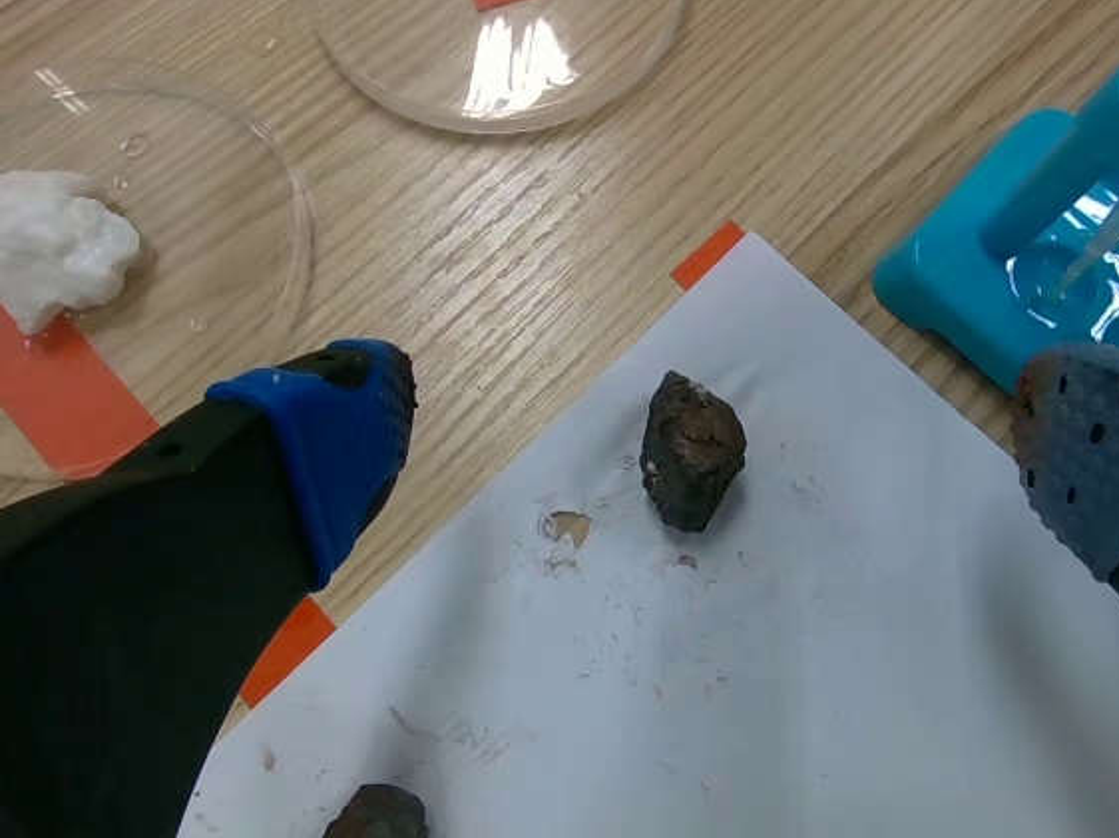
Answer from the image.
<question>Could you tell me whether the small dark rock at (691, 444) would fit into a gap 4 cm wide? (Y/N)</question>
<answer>Y</answer>
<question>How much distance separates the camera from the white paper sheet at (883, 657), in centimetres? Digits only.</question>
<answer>14.7</answer>
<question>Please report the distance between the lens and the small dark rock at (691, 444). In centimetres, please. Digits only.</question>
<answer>13.7</answer>
